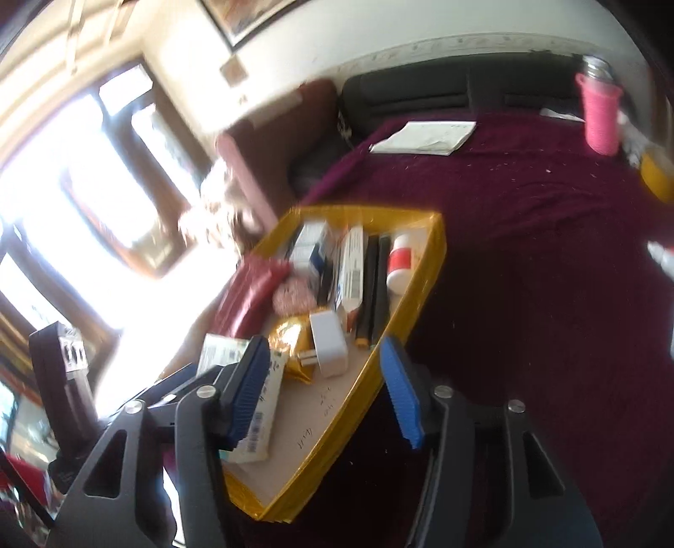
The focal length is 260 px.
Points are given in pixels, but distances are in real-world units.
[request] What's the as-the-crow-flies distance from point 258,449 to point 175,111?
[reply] ~3.41m
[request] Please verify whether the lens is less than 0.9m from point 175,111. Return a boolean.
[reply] False
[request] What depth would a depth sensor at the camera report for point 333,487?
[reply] ~0.15m
